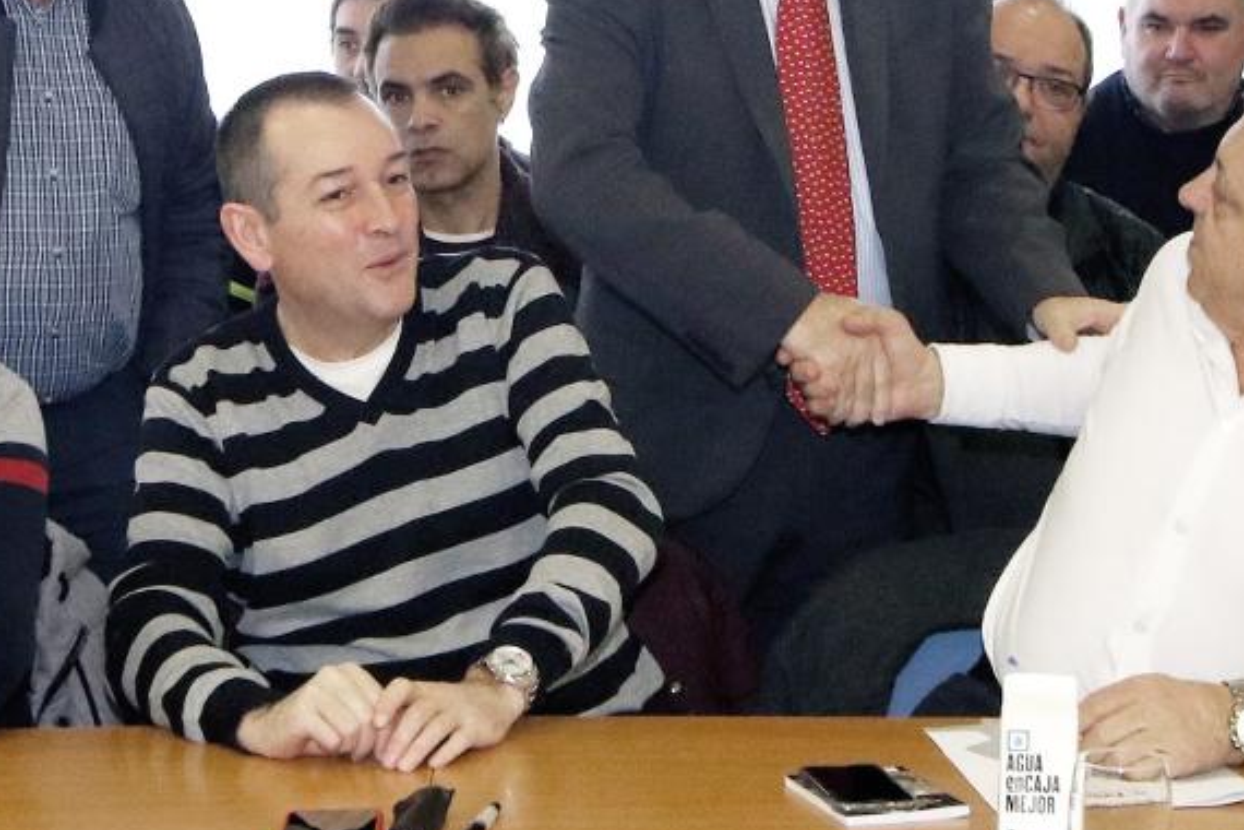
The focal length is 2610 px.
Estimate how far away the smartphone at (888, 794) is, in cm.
225.6
